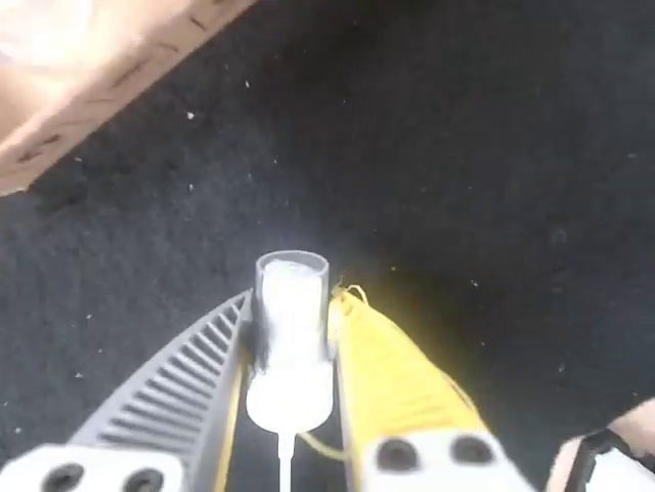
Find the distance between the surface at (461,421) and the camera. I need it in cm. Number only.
8.3
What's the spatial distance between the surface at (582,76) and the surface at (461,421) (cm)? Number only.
13.7
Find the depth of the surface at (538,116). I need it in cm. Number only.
16.6
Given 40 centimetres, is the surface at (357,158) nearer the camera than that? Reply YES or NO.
YES
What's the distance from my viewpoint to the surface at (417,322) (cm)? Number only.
18.6
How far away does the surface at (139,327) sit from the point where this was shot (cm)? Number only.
18.5
